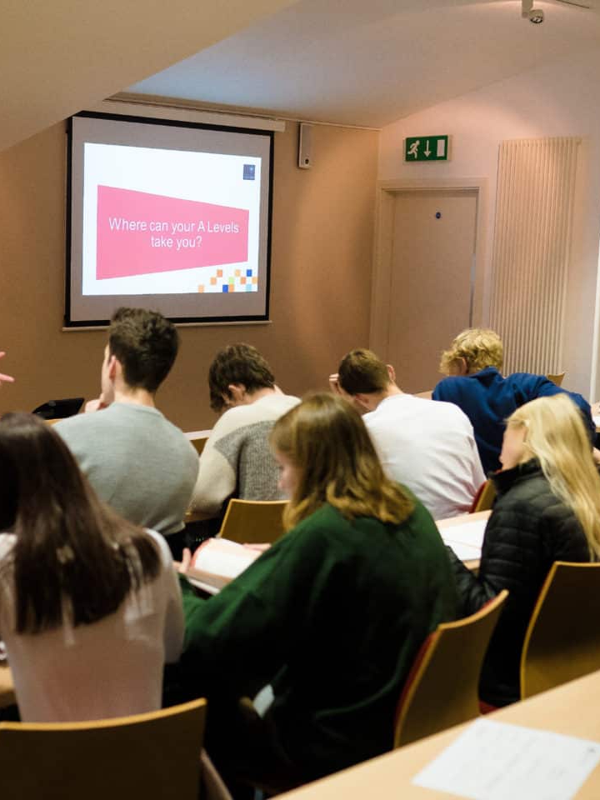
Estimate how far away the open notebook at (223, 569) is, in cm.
253.1
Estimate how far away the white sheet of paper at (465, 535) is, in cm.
323.8
